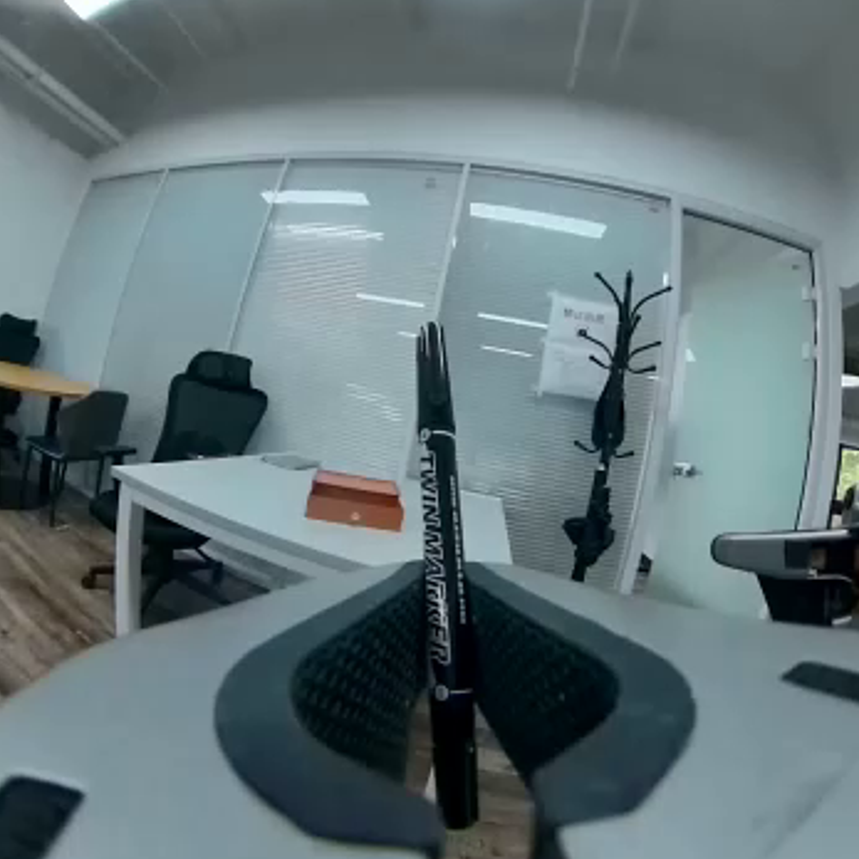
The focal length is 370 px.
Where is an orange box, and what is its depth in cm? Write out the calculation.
Location: (342, 488)
Edges: (311, 493), (401, 508)
Size in the image = sqrt((401 - 311)^2 + (508 - 493)^2) = 91 px
Real size: about 25.4 cm
Distance = focal length * real size / size in the image = 370 * 25.4 / 91 = 103.3 cm
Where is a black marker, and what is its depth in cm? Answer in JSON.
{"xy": [449, 630], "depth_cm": 9.4}
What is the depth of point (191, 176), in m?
2.158
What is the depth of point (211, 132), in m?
2.176
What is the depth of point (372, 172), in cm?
195.9
